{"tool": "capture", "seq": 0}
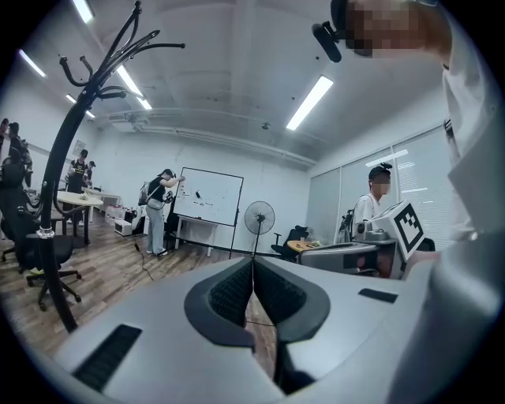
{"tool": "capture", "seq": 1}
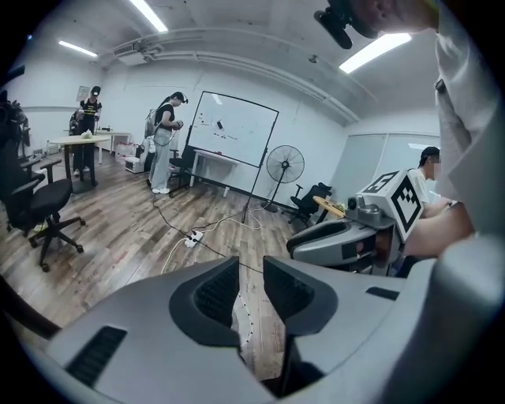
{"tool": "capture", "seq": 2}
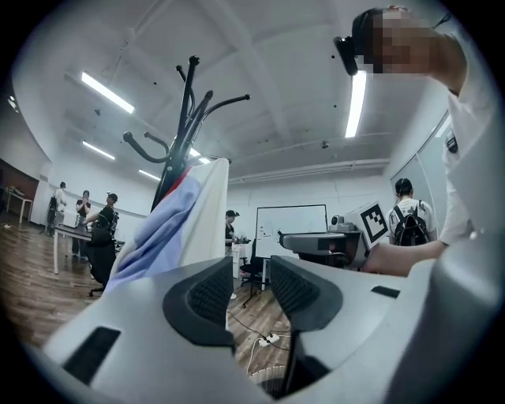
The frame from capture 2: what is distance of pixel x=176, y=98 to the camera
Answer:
I'd say 183 centimeters.
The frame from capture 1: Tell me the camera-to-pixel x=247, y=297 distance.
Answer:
About 78 centimeters from the camera.
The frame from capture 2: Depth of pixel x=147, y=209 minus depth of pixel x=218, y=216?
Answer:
It's 405 centimeters farther away.
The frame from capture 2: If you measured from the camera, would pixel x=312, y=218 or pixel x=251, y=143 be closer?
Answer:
Pixel x=312, y=218 is closer to the camera.
